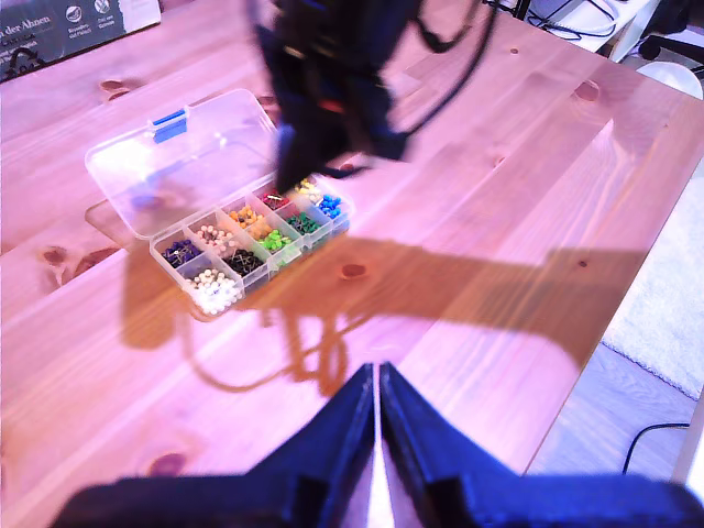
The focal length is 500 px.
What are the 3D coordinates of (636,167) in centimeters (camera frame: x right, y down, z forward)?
(24.2, -8.9, 43.8)

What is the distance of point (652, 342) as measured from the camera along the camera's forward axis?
123.1 cm

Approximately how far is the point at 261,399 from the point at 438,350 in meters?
0.108

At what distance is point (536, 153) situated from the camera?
17.10 inches

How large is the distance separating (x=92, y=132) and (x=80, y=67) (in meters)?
0.095

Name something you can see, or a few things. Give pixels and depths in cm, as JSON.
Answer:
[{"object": "box", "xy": [255, 239], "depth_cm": 32.8}]

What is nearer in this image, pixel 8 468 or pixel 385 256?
pixel 8 468

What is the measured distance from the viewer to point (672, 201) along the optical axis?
41.6 centimetres

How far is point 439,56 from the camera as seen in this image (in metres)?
0.519

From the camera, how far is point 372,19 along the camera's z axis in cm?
20.8

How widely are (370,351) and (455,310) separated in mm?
65

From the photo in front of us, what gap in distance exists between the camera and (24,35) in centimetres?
40.4

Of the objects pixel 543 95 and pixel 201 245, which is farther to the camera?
pixel 543 95

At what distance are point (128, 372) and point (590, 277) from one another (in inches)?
11.96

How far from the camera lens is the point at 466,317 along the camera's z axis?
0.319 meters

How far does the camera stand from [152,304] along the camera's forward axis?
301 millimetres

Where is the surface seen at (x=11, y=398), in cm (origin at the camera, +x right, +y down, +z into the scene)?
(-17.9, 6.6, 25.7)

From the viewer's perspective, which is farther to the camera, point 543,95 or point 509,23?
point 509,23
